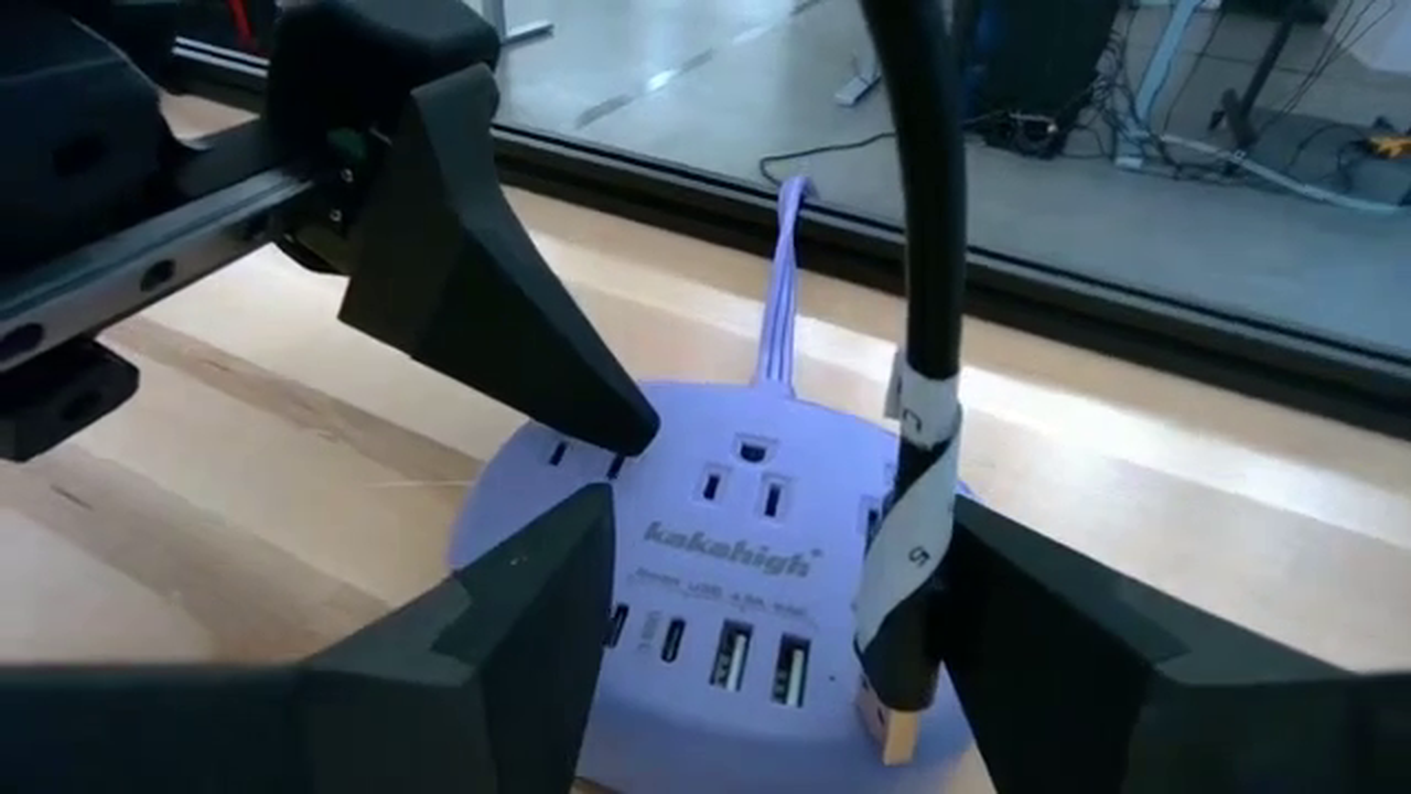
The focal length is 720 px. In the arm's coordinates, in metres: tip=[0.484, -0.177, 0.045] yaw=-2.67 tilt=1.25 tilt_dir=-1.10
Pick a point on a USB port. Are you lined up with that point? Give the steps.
USB port: pixel (733, 651)
Where the gripper would land if lowered vertically: (758, 626)
Error right in the picture: about -0.005 m
Error up in the picture: about -0.005 m
Picture right, in the arm's axes = (cos(yaw), sin(yaw)) = (cos(-2.67), sin(-2.67)) = (-0.891, -0.454)
Picture up, in the arm's axes = (-sin(yaw), cos(yaw)) = (0.454, -0.891)
Move = error right * picture right + error up * picture up = -0.005 * (-0.891, -0.454) + (-0.005) * (0.454, -0.891) = (0.002, 0.007) m
Target = tip + move = (0.484, -0.177) + (0.002, 0.007) = (0.486, -0.170) m
Length of the move = sqrt(0.002^2 + 0.007^2) = 0.007 m
Lined up (within 0.02 m)? 0.007 < 0.02, so yes
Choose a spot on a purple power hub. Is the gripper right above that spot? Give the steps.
Purple power hub: pixel (746, 497)
Where the gripper would land if lowered vertically: (758, 626)
Error right in the picture: about -0.002 m
Error up in the picture: about 0.030 m
Picture right, in the arm's axes = (cos(yaw), sin(yaw)) = (cos(-2.67), sin(-2.67)) = (-0.891, -0.454)
Picture up, in the arm's axes = (-sin(yaw), cos(yaw)) = (0.454, -0.891)
Move = error right * picture right + error up * picture up = -0.002 * (-0.891, -0.454) + 0.030 * (0.454, -0.891) = (0.015, -0.026) m
Target = tip + move = (0.484, -0.177) + (0.015, -0.026) = (0.499, -0.203) m
Length of the move = sqrt(0.015^2 + (-0.026)^2) = 0.030 m
Lined up (within 0.02 m)? 0.030 >= 0.02, so no
